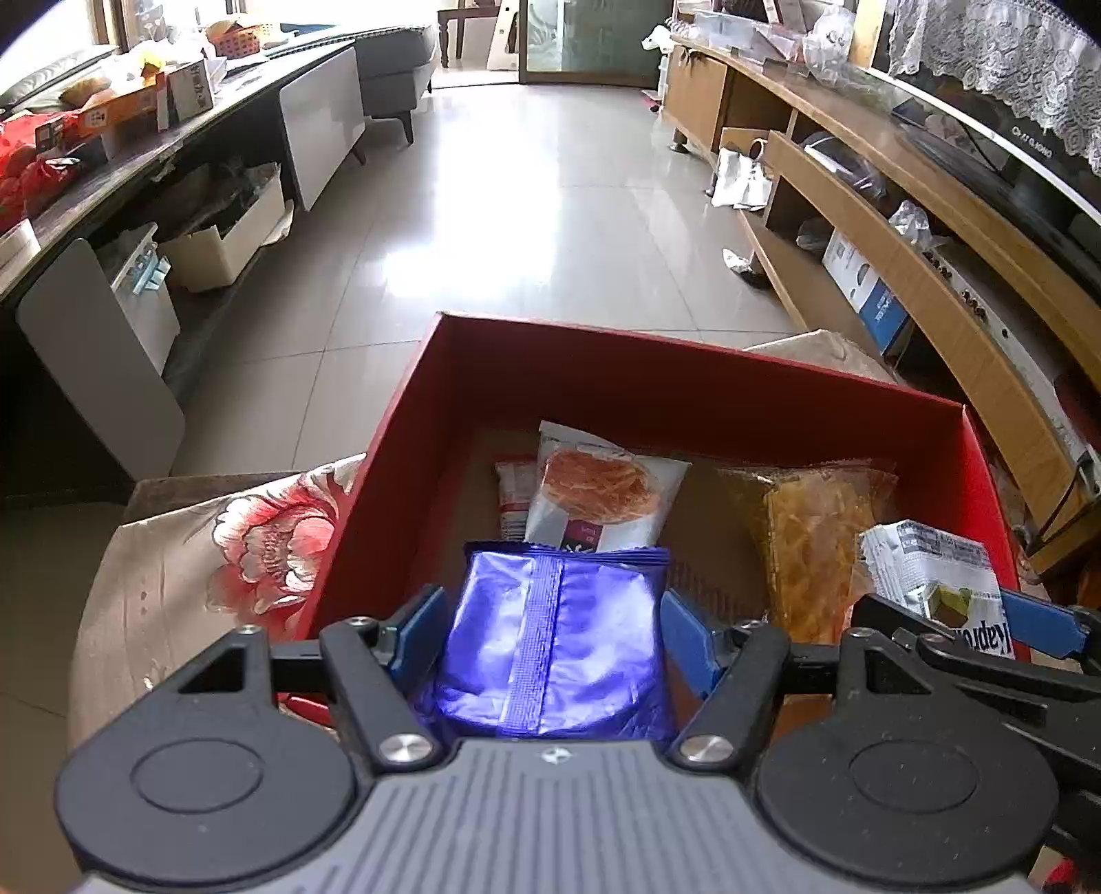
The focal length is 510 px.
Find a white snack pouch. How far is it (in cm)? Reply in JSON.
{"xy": [602, 498], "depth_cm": 20.5}
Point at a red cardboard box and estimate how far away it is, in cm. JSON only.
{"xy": [479, 386], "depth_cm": 24.9}
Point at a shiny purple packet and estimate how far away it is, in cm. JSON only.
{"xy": [552, 650], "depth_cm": 13.0}
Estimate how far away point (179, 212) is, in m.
0.533
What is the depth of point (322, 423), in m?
0.619
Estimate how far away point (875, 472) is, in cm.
20.9
